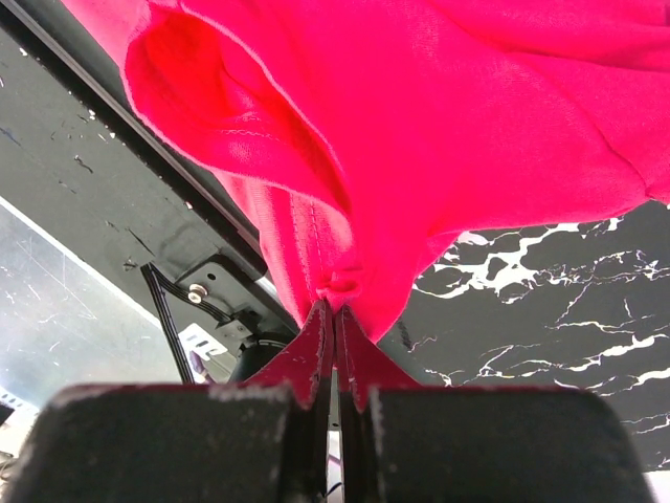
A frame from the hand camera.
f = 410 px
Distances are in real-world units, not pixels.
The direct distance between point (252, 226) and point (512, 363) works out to 202 mm.
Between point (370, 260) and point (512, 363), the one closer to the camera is point (370, 260).
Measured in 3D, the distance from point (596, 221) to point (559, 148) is 52 mm.
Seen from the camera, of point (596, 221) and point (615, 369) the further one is point (615, 369).
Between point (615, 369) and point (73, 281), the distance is 409 mm.
